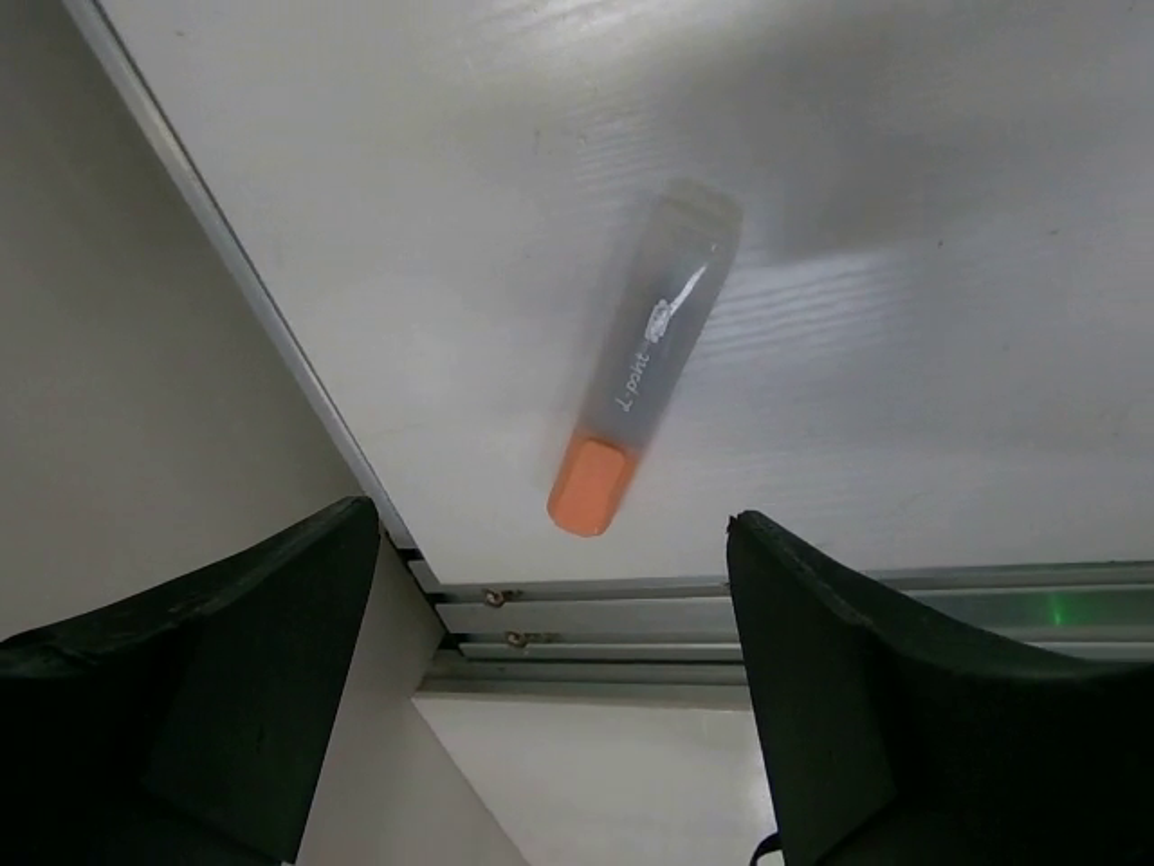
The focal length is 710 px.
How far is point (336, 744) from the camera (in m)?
0.313
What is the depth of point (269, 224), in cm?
22.3
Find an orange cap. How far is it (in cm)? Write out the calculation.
Location: (595, 477)
Opposite edges: (558, 474), (621, 500)
Span in pixels = sqrt((621 - 558)^2 + (500 - 474)^2) = 68 px
Physical span: about 2.3 cm
Depth = focal length * physical span / span in pixels = 710 * 2.3 / 68 = 24.0 cm
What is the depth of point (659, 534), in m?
0.257
